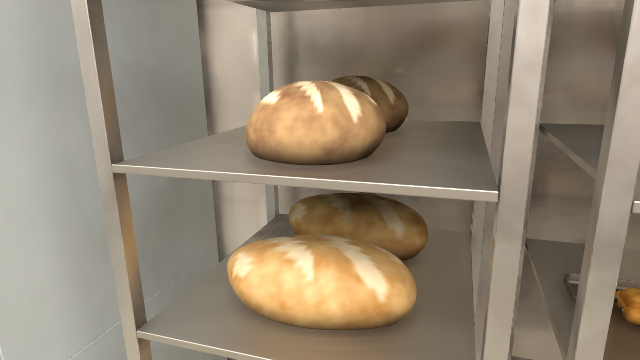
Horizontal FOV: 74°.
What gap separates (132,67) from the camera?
850 mm

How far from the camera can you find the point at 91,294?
791 mm

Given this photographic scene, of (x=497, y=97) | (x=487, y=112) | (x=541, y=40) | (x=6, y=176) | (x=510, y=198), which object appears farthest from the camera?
(x=497, y=97)

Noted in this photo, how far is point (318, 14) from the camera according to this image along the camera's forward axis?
39.81 inches

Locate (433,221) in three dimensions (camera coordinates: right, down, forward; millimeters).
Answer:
(283, 104, 1053)

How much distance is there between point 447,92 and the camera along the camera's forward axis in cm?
96.5

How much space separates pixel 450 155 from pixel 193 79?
71.7 centimetres

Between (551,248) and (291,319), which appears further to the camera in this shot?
(551,248)

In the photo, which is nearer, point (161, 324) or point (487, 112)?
point (161, 324)

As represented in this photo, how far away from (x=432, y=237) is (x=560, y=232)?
30.6 cm

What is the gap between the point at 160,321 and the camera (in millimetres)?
638

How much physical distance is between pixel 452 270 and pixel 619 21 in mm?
594

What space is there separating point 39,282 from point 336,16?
2.648 ft

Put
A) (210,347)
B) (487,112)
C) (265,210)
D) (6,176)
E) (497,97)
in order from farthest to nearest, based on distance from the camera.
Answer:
(265,210)
(497,97)
(487,112)
(6,176)
(210,347)

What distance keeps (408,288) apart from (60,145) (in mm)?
610

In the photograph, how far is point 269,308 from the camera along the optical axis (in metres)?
0.61

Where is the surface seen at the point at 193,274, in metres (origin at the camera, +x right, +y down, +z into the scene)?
(-0.331, 0.247, 1.102)

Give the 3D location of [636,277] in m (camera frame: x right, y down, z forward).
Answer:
(0.558, 0.172, 0.743)

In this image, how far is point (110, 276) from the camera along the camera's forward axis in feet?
2.73

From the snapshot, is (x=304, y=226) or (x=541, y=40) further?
(x=304, y=226)

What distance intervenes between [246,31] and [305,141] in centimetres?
68.5

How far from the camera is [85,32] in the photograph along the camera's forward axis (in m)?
0.51

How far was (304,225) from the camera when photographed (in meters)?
0.86
